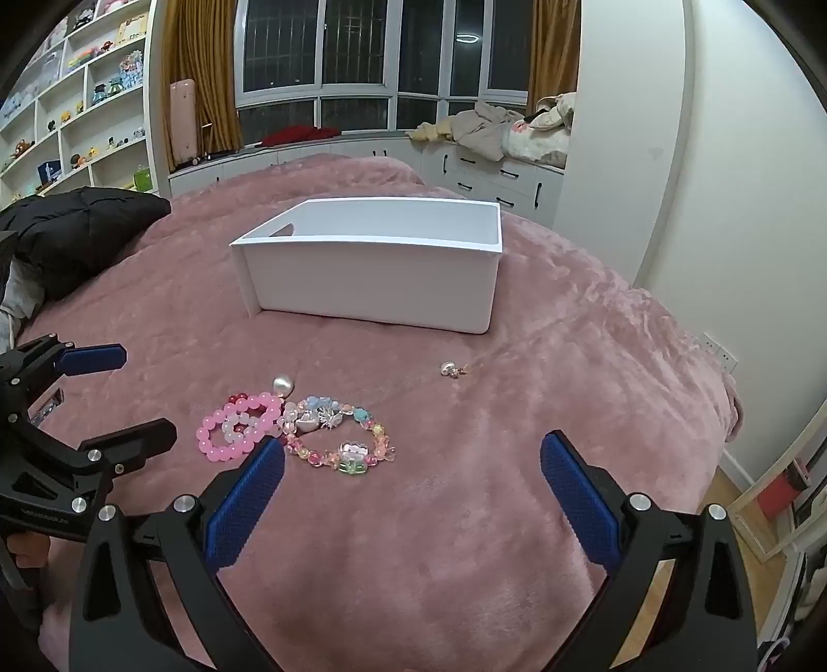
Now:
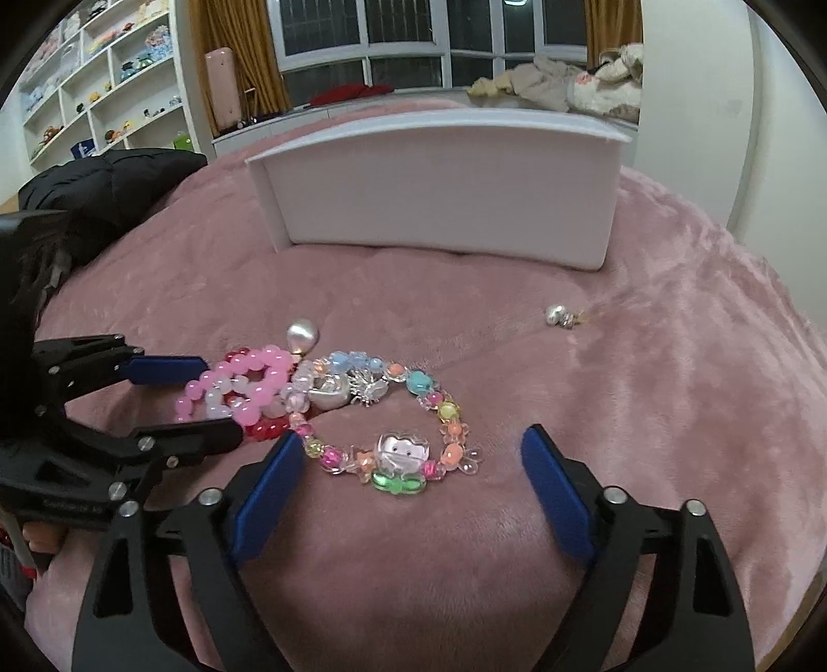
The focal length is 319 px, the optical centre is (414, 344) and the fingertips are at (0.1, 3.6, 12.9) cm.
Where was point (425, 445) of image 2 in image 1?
[365, 447]
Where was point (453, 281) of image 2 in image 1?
[380, 348]
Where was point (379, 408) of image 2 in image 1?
[338, 430]
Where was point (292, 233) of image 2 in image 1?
[263, 302]
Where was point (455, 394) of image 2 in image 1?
[381, 420]
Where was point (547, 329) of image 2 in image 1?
[440, 379]
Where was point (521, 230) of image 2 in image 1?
[428, 310]
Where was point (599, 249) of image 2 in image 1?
[482, 321]
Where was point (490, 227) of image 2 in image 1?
[406, 308]
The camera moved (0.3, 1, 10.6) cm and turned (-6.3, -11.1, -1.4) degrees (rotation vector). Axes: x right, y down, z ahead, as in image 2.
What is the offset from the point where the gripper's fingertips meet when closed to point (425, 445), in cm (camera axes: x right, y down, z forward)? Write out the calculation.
In image 1: (365, 447)
Lens distortion: too large to triangulate
Estimated depth ~ 11.8 cm
Right of the camera ~ 0.4 cm
Down from the camera ~ 3.9 cm
Offset = (right, down, depth) - fingertips = (0.4, 3.9, 11.8) - (0.1, 3.6, 12.9) = (0.3, 0.3, -1.1) cm
Would closing now pinch that exact spot? yes
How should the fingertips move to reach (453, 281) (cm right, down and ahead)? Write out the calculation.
In image 1: (380, 348)
Lens distortion: small
Without the rotation = (380, 348) rotated by (6.3, 11.1, 1.4) degrees = (442, 313)
Shift in y = 313 - 281 = 32 px
Pixels from centre = 313 - 344 = -31 px
Depth = (focal length * move down - pixels from centre * move ahead) / shift = (319 * 1 - (-31) * 10.6) / 32 = (319 - (-328.6)) / 32 = 647.6 / 32 = 20.2 cm
Right of the camera = (x - centre x) * depth / focal length = (453 - 414) * 20.2 / 319 = 2.5 cm
Down from the camera = (y - centre y) * depth / focal length = (281 - 344) * 20.2 / 319 = -4.0 cm
Offset = (right, down, depth) - fingertips = (2.5, -4.0, 20.2) - (0.1, 3.6, 12.9) = (2.4, -7.6, 7.3) cm
Would closing now pinch that exact spot? no
